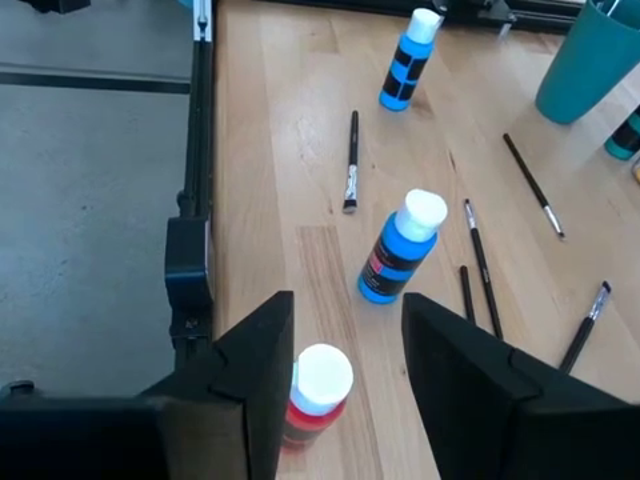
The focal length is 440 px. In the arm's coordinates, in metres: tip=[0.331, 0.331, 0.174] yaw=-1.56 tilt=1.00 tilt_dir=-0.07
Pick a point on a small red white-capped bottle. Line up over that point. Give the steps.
Small red white-capped bottle: at (314, 391)
Spot straight below the gripper: (307, 414)
Offset right in the picture: about 0.001 m
Offset up in the picture: about 0.007 m
Picture right, in the arm's axes = (cos(yaw), sin(yaw)) = (cos(-1.56), sin(-1.56)) = (0.011, -1.000)
Picture up, in the arm's axes = (-sin(yaw), cos(yaw)) = (1.000, 0.011)
Move = offset right * picture right + offset up * picture up = 0.001 * (0.011, -1.000) + 0.007 * (1.000, 0.011) = (0.007, -0.001) m
Target = tip + move = (0.331, 0.331) + (0.007, -0.001) = (0.338, 0.330) m
Length of the move = sqrt(0.007^2 + (-0.001)^2) = 0.007 m
Lined up to begin with (within 0.02 m)? 0.007 < 0.02, so yes
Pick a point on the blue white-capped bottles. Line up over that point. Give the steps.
Blue white-capped bottles: at (396, 250)
Spot straight below the gripper: (307, 414)
Offset right in the picture: about 0.058 m
Offset up in the picture: about 0.108 m
Picture right, in the arm's axes = (cos(yaw), sin(yaw)) = (cos(-1.56), sin(-1.56)) = (0.011, -1.000)
Picture up, in the arm's axes = (-sin(yaw), cos(yaw)) = (1.000, 0.011)
Move = offset right * picture right + offset up * picture up = 0.058 * (0.011, -1.000) + 0.108 * (1.000, 0.011) = (0.109, -0.057) m
Target = tip + move = (0.331, 0.331) + (0.109, -0.057) = (0.440, 0.274) m
Length of the move = sqrt(0.109^2 + (-0.057)^2) = 0.123 m
Lined up to begin with (within 0.02 m)? 0.123 >= 0.02, so no
